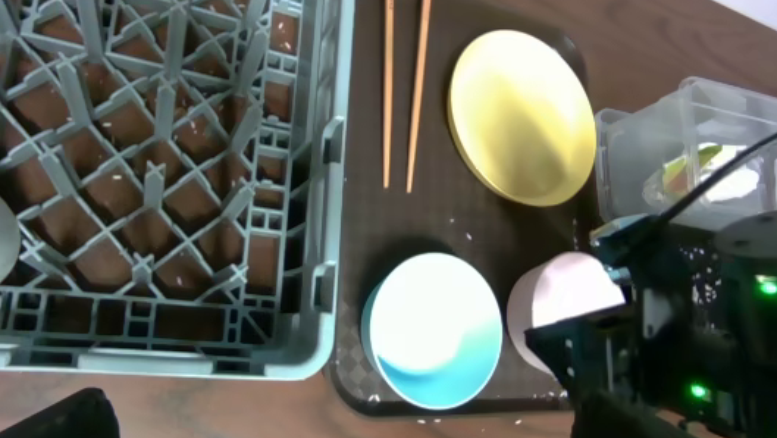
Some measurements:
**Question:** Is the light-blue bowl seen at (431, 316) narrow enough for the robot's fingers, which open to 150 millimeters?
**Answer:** yes

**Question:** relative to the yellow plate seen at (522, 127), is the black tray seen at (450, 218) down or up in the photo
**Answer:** down

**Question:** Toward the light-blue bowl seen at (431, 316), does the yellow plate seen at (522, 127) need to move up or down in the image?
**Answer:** down

